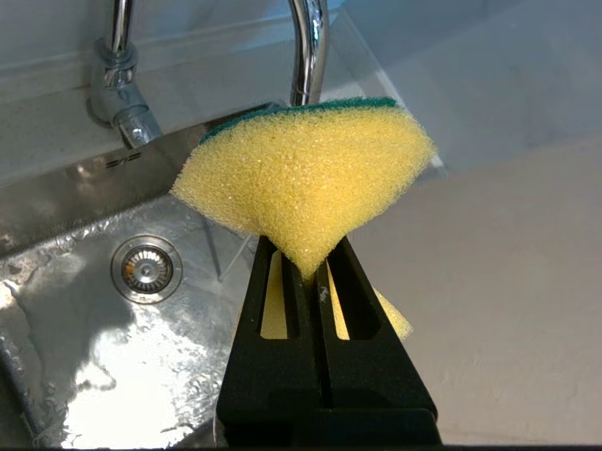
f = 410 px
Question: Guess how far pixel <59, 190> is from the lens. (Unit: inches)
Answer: 18.9 in

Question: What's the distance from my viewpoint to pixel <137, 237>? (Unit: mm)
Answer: 637 mm

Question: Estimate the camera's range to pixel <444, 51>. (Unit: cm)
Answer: 53.9 cm

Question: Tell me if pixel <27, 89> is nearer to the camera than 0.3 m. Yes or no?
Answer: no

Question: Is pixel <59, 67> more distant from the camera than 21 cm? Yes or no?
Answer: yes

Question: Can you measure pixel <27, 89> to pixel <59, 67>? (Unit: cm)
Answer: 4.4 cm

